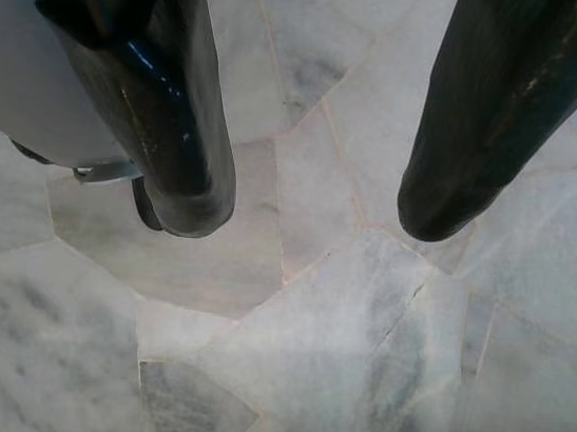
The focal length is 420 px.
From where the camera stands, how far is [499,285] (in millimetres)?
638

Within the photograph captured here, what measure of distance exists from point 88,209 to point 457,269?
22.08 inches

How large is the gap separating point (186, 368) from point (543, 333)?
1.817 ft

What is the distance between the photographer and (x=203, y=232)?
0.091 metres

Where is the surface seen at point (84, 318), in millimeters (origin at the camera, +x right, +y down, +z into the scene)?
(-299, 152, 598)

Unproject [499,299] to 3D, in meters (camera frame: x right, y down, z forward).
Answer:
(0.326, 0.130, 0.638)

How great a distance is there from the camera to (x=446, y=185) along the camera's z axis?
0.259 feet

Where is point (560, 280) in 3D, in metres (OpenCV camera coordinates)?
(0.425, 0.102, 0.644)

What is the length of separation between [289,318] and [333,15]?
459 mm

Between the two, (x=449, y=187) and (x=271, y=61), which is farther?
(x=271, y=61)

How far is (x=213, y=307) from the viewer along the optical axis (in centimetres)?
60.9

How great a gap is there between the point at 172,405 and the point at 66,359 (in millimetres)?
169

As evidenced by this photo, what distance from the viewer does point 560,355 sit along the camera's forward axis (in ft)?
2.108

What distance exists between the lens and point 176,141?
2.37 inches

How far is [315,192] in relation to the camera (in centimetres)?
62.2

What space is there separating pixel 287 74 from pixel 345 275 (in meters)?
0.312

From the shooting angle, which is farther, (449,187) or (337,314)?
(337,314)

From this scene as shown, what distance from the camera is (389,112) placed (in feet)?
2.062

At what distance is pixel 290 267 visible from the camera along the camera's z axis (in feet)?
2.028

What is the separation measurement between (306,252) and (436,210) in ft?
1.758
